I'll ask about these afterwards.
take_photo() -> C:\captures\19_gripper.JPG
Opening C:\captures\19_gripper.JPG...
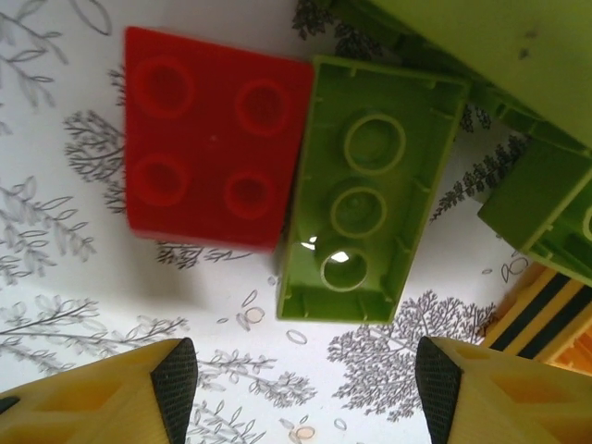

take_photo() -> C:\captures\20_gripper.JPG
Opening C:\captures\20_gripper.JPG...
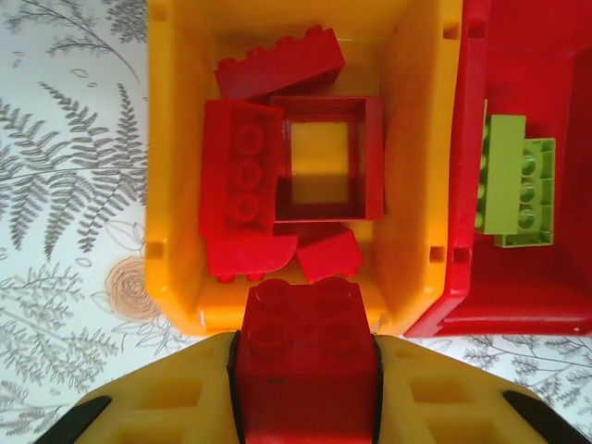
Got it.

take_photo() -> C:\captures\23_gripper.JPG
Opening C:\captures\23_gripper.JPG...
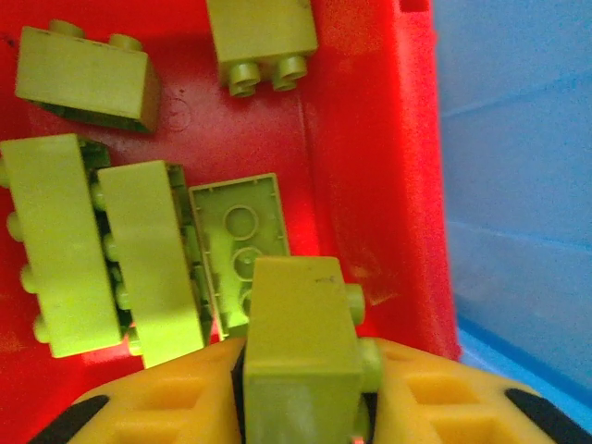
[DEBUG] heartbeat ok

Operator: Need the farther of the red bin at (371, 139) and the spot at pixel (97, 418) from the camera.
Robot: Probably the red bin at (371, 139).
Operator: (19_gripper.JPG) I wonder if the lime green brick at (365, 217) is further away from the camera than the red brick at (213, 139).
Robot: yes
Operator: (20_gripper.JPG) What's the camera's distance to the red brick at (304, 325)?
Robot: It's 8.4 cm away.
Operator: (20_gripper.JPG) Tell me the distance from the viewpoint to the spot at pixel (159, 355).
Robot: About 22.3 cm.
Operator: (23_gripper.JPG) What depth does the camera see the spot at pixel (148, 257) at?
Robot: Around 10.6 cm.
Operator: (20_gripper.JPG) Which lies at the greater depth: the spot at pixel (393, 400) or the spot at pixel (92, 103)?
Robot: The spot at pixel (92, 103) is further away.
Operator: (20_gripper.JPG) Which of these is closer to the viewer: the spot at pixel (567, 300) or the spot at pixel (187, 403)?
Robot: The spot at pixel (187, 403), it seems.
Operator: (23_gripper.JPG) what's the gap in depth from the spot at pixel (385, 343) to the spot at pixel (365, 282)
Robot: It's 2.6 cm farther away.
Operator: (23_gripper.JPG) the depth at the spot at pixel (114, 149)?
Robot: Approximately 12.8 cm.
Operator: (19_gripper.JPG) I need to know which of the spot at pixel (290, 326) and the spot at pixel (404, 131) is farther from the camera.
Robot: The spot at pixel (290, 326) is further.
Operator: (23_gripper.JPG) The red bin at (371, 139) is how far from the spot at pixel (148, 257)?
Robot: That's roughly 7.2 cm.
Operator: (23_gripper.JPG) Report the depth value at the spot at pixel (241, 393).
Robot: 7.9 cm from the camera.
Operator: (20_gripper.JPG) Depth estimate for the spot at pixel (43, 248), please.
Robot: Approximately 21.2 cm.
